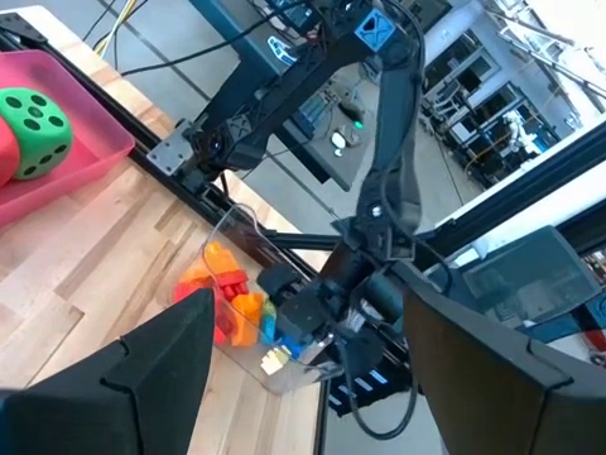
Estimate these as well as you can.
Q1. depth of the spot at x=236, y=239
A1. 713 mm.

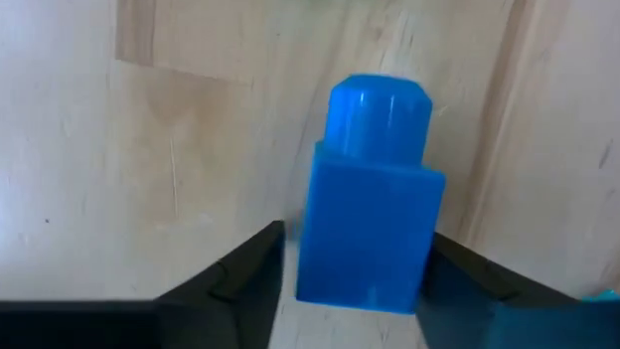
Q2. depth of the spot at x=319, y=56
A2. 97 mm.

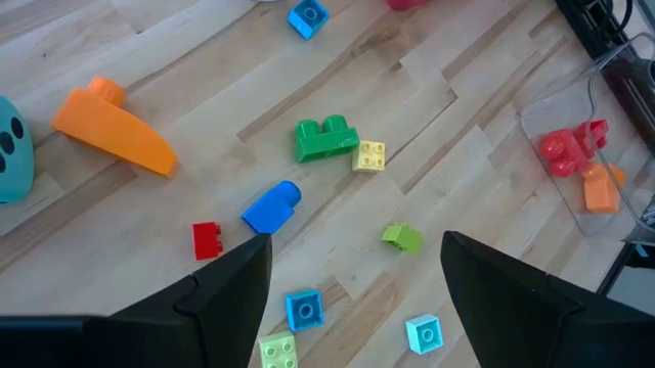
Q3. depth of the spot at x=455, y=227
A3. 420 mm.

